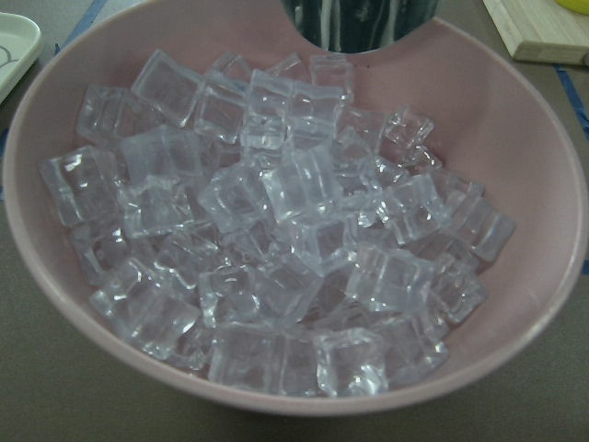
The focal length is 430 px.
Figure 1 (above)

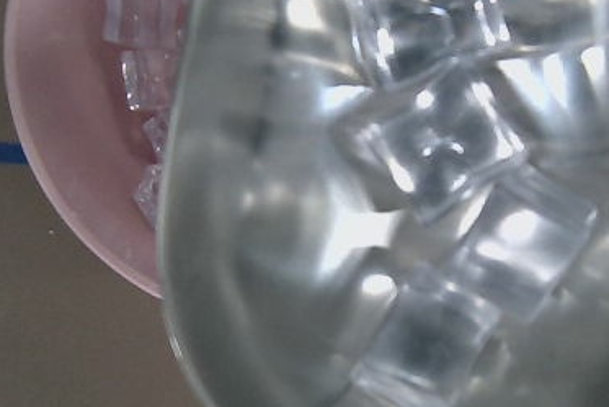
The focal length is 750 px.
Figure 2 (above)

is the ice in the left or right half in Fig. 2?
right
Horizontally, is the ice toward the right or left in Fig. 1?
left
